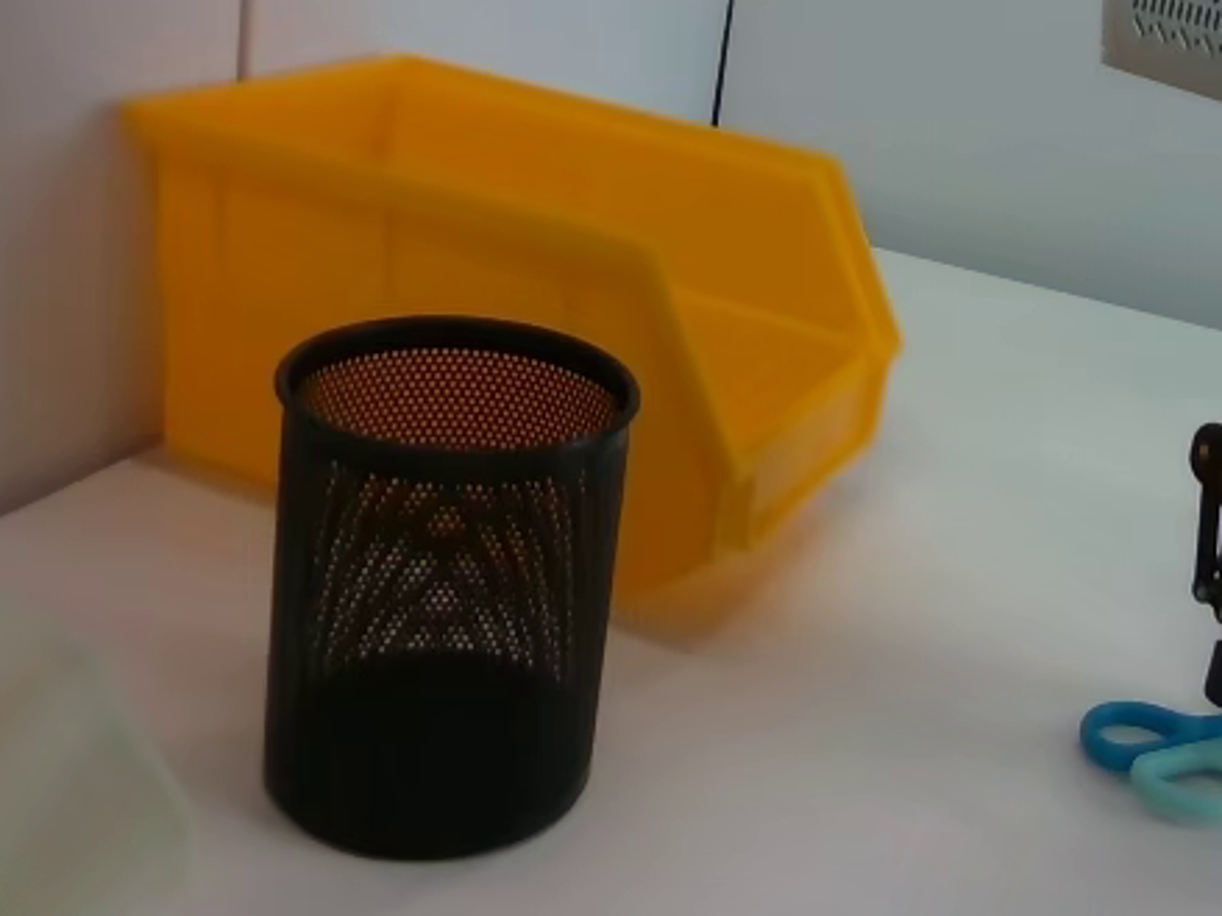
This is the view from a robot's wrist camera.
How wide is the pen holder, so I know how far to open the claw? roughly 7.6 cm
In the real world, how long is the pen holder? roughly 12.9 cm
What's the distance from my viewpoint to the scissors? roughly 47.1 cm
